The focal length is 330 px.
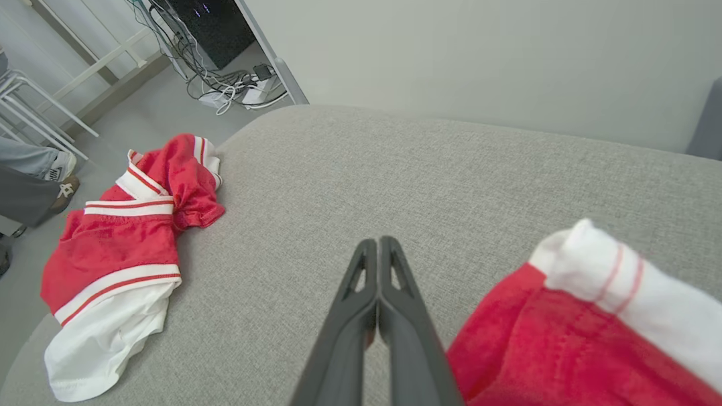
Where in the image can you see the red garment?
[546,352]

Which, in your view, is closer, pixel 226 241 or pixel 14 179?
pixel 226 241

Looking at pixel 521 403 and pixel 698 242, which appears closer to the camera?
pixel 521 403

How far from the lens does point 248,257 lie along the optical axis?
28.7 cm

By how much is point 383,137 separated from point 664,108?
394 millimetres

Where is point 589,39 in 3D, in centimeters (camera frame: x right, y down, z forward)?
(30.5, -21.8, 42.0)

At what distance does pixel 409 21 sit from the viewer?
58.1 cm

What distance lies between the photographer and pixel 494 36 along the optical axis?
0.503 metres

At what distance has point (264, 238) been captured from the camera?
0.976ft

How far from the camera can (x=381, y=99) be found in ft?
2.610

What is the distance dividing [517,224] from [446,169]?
0.276 feet

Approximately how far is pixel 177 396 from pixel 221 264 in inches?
4.01

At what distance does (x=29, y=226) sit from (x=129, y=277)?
170.5 cm

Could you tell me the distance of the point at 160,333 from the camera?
267 millimetres

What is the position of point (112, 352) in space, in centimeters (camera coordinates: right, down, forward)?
(-19.3, 11.6, 26.3)

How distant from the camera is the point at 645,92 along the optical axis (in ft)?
1.384

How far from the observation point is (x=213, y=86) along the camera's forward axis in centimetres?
153.1

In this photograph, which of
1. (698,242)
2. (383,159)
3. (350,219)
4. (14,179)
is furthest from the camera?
(14,179)
